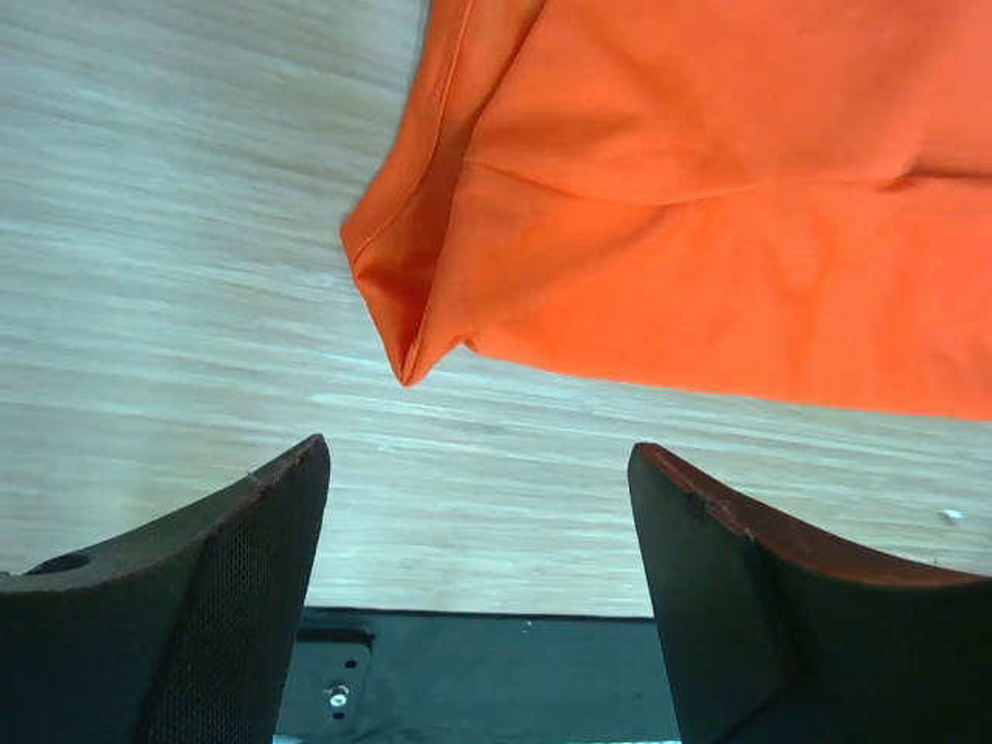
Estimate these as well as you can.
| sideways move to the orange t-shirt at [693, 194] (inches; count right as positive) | +3.2 |
